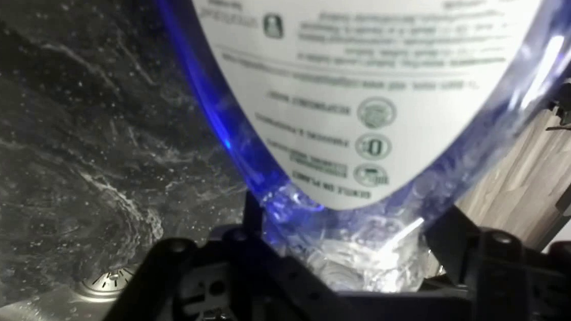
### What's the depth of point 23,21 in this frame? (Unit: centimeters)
about 13.1 cm

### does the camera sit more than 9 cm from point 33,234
yep

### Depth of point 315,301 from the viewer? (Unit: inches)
about 3.3 in

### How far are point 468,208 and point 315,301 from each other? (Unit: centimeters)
about 261.3 cm

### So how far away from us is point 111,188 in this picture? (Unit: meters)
about 0.201 m

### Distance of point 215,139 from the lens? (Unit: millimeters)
about 196 mm

